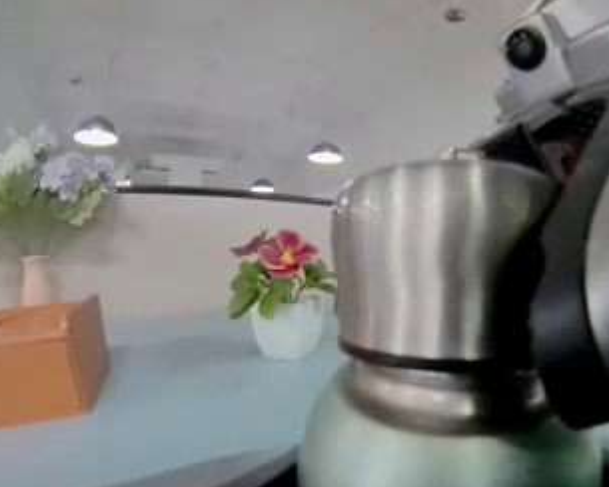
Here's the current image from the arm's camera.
Input: What distance separates point <586, 474> from the camera (centimetres)?
Output: Measured from the camera, point <586, 474> is 3.8 cm away.
Input: Distance, point <282, 394> to point <322, 286> (centimetres)?
Output: A straight line from point <282, 394> to point <322, 286> would be 13.2 cm long.
Input: Is the camera closer to point <322, 286> than to point <282, 394>?
Output: no
Input: Range to point <260, 320> (centimetres)?
Output: Relative to the camera, point <260, 320> sits at a depth of 35.0 cm.
Input: How far from the camera would you say point <584, 42> is (centimetres)?
Output: The estimated depth of point <584, 42> from the camera is 6.7 cm.
Input: Which of these is closer to the viewer: point <380, 120> or point <254, 198>?
Output: Of point <254, 198> and point <380, 120>, the one nearer the lens is point <254, 198>.
Input: what is distance between point <260, 320> and point <254, 198>
[centimetres]
Output: The 3D distance between point <260, 320> and point <254, 198> comes to 42.8 cm.
